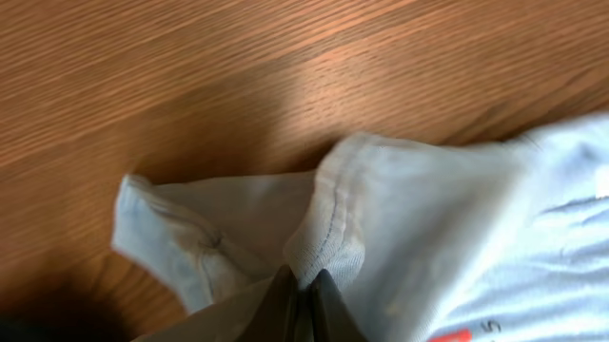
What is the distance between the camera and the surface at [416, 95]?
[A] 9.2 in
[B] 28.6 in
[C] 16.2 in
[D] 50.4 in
[A]
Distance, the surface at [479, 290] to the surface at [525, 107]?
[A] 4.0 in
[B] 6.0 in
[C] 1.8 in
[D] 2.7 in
[B]
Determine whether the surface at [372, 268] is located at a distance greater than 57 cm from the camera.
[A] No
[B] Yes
[A]
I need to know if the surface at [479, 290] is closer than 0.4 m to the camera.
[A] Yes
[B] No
[A]
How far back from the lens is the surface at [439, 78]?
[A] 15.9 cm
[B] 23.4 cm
[B]
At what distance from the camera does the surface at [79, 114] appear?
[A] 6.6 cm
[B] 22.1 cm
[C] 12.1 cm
[B]
